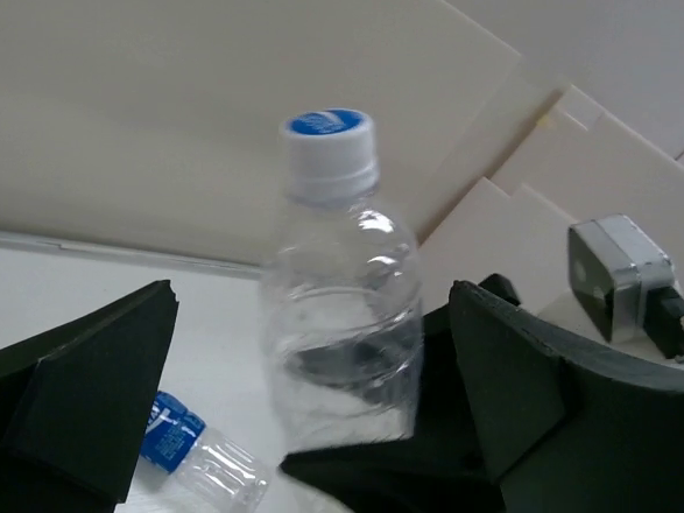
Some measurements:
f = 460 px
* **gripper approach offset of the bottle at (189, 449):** 4.8 cm
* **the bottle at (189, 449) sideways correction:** Left 14.1 cm
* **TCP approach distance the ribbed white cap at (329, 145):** 2.8 cm
